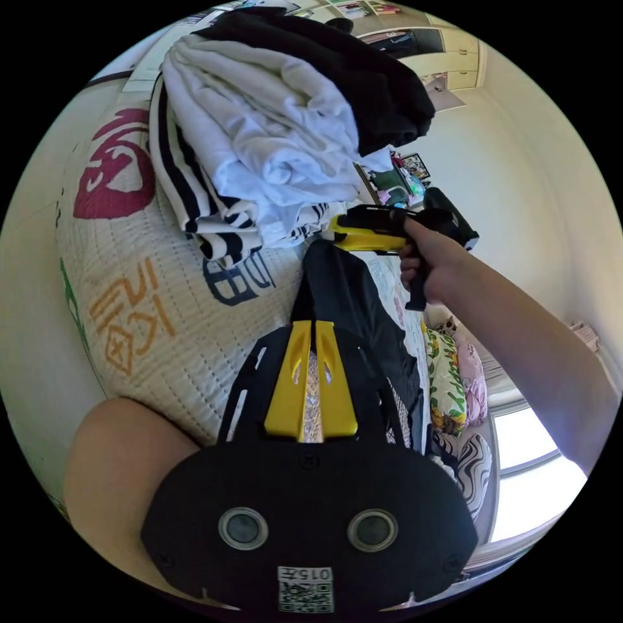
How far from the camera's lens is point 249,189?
0.261ft

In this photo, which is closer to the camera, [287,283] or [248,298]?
[248,298]

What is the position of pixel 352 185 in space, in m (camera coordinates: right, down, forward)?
(0.035, -0.122, 0.140)

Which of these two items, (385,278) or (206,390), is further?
(385,278)

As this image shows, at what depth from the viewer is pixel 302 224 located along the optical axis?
149mm

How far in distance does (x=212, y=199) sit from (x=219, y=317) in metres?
0.080

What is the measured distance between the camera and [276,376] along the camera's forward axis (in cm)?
8.2

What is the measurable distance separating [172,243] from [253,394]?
0.119 metres

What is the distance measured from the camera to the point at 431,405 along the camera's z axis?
1.046 m

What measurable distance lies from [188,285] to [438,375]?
5.122 ft

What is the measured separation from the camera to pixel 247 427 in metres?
0.060

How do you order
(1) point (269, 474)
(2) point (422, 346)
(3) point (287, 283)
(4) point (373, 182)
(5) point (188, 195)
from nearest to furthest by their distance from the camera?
1. (1) point (269, 474)
2. (5) point (188, 195)
3. (3) point (287, 283)
4. (2) point (422, 346)
5. (4) point (373, 182)

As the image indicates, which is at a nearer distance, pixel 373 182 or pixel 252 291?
pixel 252 291

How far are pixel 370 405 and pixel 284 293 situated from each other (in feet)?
0.532

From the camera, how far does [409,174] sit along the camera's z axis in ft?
4.573

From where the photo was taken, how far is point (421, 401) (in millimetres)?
608

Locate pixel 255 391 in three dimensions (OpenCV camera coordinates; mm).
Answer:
(-26, 32, 74)

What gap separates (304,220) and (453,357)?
1.758 meters

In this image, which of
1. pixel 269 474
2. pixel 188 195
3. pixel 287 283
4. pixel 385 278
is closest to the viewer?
pixel 269 474

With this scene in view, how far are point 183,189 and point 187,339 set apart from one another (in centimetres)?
9.2

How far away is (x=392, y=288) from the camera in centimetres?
69.4

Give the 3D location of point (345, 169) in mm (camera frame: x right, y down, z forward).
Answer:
(27, -124, 121)

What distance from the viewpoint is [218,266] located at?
13.1 cm
